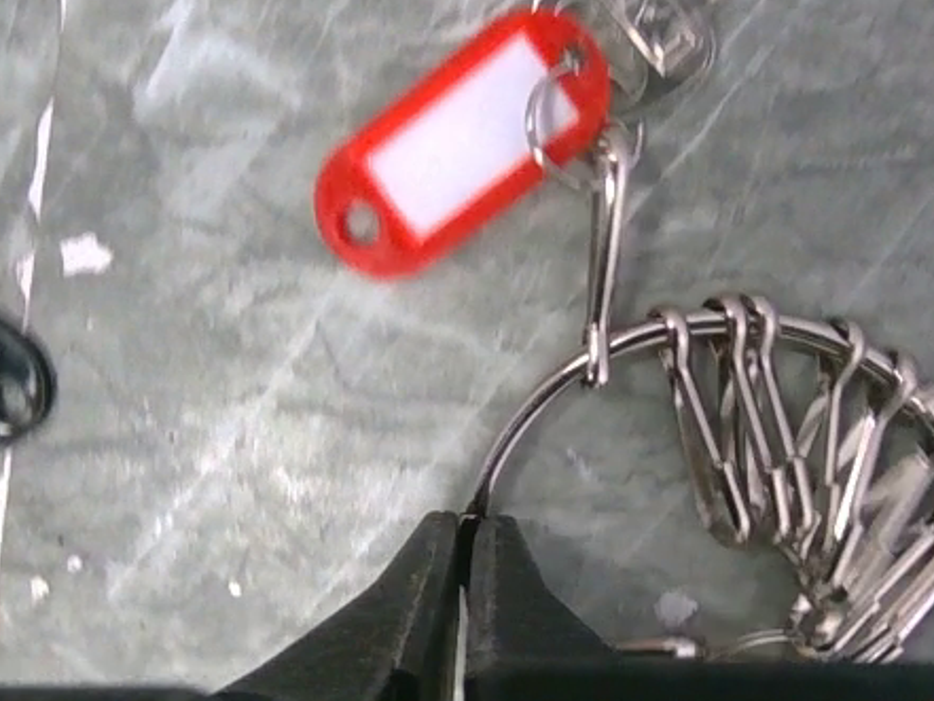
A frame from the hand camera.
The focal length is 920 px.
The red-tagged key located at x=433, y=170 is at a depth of 13.3 centimeters.
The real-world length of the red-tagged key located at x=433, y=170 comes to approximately 4.8 centimeters.
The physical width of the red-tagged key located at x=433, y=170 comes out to 2.1 centimeters.
